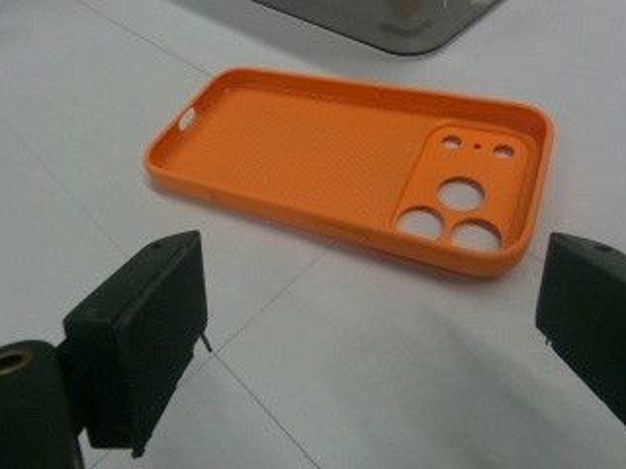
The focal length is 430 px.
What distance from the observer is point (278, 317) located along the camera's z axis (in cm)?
14.0

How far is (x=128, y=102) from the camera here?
22.7cm

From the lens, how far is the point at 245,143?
0.627ft

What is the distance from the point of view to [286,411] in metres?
0.122

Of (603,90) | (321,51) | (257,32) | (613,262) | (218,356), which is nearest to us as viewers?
(613,262)

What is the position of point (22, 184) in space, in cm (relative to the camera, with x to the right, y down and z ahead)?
(-13.3, -2.3, 20.0)

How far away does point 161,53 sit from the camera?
9.87 inches

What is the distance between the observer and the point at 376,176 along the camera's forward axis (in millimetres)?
168

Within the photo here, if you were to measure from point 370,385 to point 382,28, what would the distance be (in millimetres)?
184

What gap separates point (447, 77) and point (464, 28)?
0.041 meters

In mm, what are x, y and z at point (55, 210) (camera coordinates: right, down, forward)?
(-111, -11, 187)

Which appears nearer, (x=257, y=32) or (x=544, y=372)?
(x=544, y=372)

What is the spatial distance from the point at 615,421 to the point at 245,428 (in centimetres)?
9.9

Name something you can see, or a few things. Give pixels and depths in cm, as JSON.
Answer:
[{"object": "orange phone case", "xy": [349, 165], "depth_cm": 17.4}]

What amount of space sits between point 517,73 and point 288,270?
144mm

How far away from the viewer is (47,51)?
272 millimetres

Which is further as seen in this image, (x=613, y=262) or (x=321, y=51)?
(x=321, y=51)

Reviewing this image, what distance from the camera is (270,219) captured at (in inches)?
6.42
